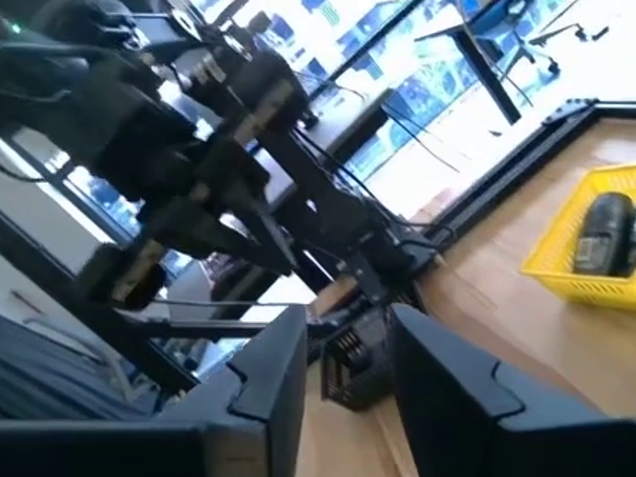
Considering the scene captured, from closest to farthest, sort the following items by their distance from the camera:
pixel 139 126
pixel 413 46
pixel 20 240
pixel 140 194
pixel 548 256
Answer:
1. pixel 139 126
2. pixel 140 194
3. pixel 548 256
4. pixel 20 240
5. pixel 413 46

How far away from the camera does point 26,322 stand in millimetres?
3117

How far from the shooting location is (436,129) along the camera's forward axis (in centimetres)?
368.6

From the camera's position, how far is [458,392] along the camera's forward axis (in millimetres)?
67

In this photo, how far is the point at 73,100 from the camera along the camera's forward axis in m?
0.242

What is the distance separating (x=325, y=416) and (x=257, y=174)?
1.348ft

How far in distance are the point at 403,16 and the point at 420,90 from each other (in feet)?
1.866

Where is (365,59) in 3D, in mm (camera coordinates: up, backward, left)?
(1407, -3621, -367)

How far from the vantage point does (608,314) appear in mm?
424

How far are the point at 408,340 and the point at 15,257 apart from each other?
2.146 feet

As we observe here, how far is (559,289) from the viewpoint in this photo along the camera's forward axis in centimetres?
44.6

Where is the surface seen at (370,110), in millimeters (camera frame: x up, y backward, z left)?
(316, -1144, -130)

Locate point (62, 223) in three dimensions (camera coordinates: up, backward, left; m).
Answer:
(0.108, -3.262, 1.844)

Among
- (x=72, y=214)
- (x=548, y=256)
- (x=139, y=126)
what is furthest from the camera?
(x=72, y=214)

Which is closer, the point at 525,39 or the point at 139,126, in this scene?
the point at 139,126

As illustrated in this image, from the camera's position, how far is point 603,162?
593 millimetres

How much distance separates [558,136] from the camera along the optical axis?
69.0cm

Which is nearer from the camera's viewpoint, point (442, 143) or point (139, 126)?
point (139, 126)

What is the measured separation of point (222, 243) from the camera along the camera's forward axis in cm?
26.7

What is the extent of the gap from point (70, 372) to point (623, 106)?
322.6cm

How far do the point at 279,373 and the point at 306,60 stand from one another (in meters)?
3.826

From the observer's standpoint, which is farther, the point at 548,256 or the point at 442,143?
the point at 442,143

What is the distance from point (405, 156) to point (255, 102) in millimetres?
3408
